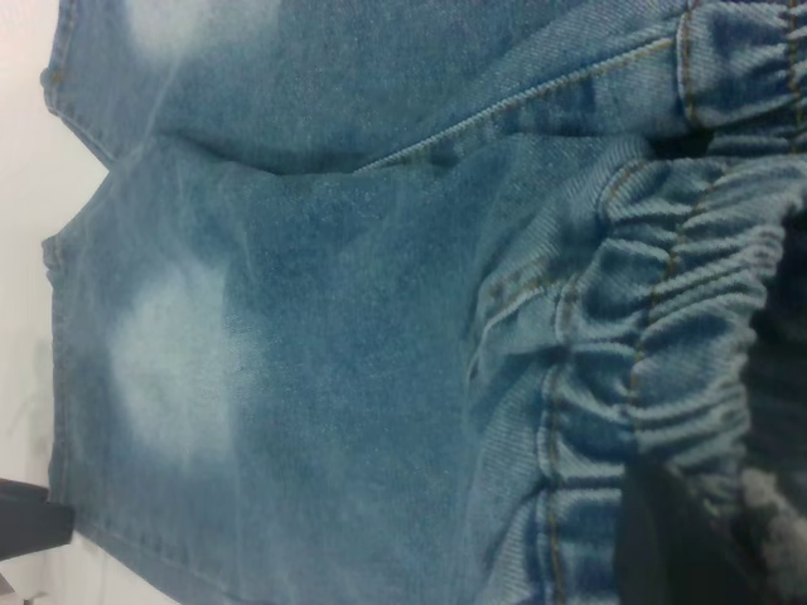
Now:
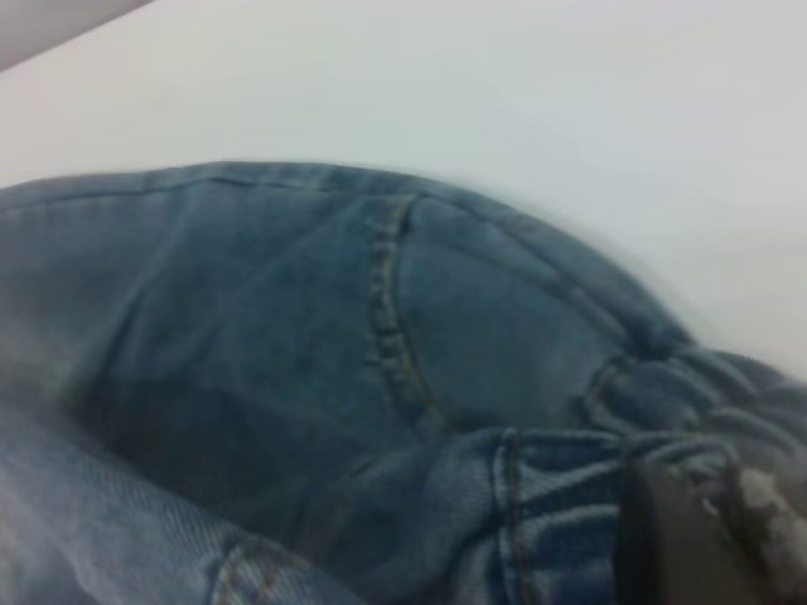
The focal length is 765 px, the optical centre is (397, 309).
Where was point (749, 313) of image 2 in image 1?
out of view
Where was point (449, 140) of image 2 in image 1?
out of view
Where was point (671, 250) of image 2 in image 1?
out of view
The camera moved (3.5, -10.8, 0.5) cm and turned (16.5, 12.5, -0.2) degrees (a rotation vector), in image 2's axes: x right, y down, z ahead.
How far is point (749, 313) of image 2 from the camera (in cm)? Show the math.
Same point in image 1: out of view, so can't triangulate
Estimated depth ~ 17.3 cm
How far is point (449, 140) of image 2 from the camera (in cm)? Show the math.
Same point in image 1: out of view, so can't triangulate
Estimated depth ~ 23.3 cm
